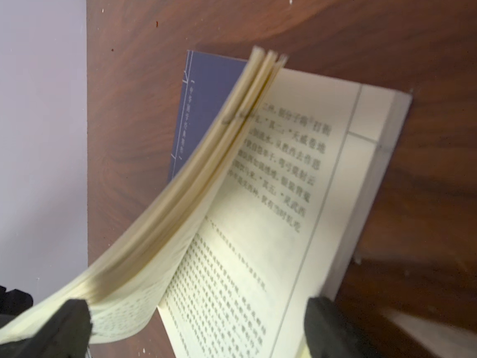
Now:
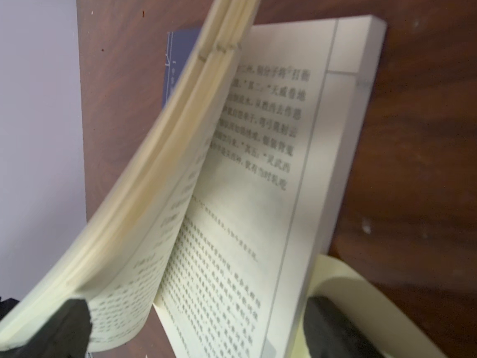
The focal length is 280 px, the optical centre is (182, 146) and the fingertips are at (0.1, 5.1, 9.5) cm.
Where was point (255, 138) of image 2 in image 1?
[273, 176]
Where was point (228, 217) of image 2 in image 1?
[239, 243]
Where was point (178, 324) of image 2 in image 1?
[181, 330]
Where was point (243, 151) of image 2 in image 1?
[261, 185]
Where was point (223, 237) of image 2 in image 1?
[233, 261]
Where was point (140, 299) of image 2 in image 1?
[145, 309]
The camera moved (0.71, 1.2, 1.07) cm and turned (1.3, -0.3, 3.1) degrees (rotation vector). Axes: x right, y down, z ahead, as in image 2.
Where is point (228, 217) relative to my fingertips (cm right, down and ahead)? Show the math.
Match in image 1: (239, 243)
Lens distortion: small, but non-square pixels can throw off triangulation
Depth ≈ 12.7 cm
Right of the camera ≈ 2.1 cm
Down from the camera ≈ 3.0 cm
From the fingertips = (right, down, depth) - fingertips = (2.1, 3.0, 12.7) - (0.1, 5.1, 9.5) = (2.0, -2.1, 3.2) cm
Would closing now pinch that exact spot? no
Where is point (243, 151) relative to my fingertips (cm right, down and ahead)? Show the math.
Match in image 1: (261, 185)
Lens distortion: small, but non-square pixels can throw off triangulation
Depth ≈ 11.8 cm
Right of the camera = (x - centre x) * depth / focal length = (243 - 182) * 11.8 / 280 = 2.6 cm
Down from the camera = (y - centre y) * depth / focal length = (151 - 146) * 11.8 / 280 = 0.2 cm
From the fingertips = (right, down, depth) - fingertips = (2.6, 0.2, 11.8) - (0.1, 5.1, 9.5) = (2.5, -4.9, 2.3) cm
Would closing now pinch that exact spot? no
